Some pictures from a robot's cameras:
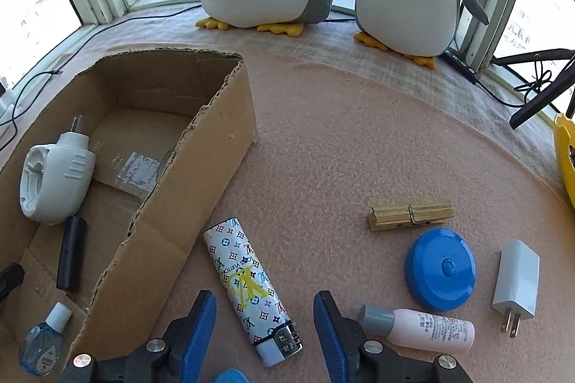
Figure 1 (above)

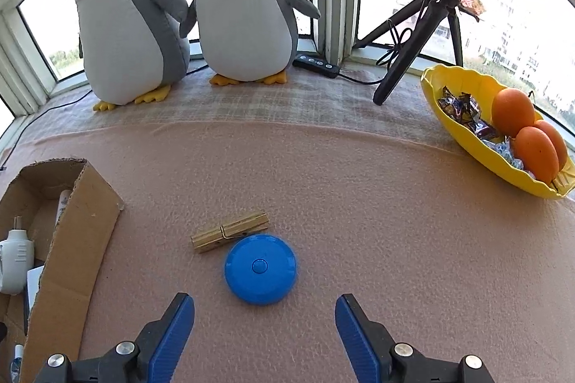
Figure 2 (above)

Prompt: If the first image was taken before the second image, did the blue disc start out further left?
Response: no

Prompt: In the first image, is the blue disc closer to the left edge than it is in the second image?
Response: no

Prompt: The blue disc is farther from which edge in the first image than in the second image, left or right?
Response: left

